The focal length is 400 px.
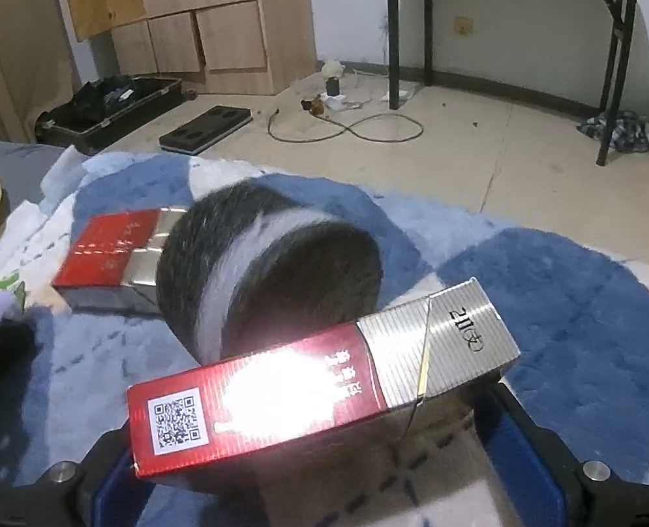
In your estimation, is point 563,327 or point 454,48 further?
point 454,48

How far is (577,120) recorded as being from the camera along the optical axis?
1.517 m

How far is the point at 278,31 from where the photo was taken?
5.574 ft

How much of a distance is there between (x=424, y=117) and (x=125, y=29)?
166.8cm

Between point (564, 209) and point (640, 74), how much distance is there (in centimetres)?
87.2

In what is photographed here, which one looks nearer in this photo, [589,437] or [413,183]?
[589,437]

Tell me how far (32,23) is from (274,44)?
49.97 inches

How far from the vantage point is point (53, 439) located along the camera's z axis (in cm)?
15.6

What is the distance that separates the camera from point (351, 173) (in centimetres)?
135.3

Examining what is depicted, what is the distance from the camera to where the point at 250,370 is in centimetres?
9.0

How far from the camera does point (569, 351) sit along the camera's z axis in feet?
0.504

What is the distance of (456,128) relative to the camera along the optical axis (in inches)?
59.48

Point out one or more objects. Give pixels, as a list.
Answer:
- pale band (231, 280)

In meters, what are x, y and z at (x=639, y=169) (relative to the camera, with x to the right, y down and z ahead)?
(1.198, -0.367, 1.253)

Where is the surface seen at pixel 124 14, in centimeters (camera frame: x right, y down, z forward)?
(-106.4, -135.6, 180.8)

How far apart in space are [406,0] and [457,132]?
0.716m

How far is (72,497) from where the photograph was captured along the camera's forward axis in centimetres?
6.5

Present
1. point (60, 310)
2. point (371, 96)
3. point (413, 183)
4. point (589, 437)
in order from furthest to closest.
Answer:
point (371, 96) > point (413, 183) > point (60, 310) > point (589, 437)
